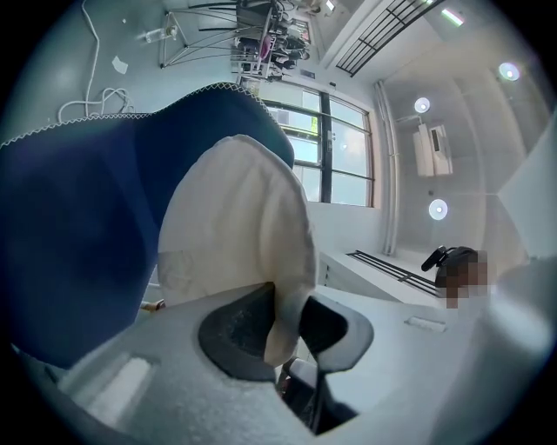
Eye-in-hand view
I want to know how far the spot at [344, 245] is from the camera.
3.22 m
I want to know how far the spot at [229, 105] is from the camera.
0.17 m
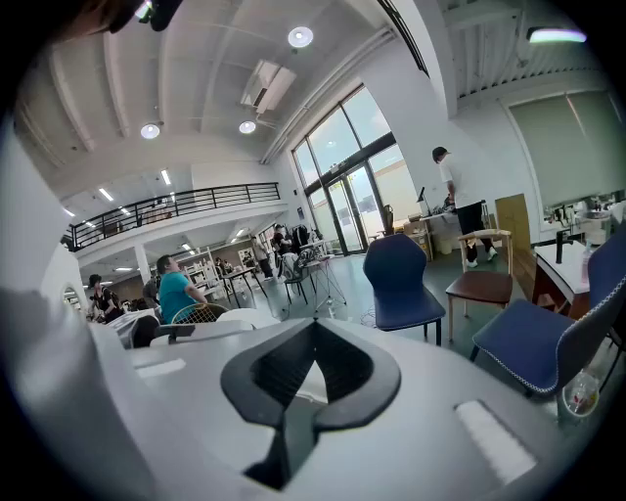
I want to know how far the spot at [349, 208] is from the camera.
4.01 m
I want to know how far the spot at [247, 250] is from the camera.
5.53 m
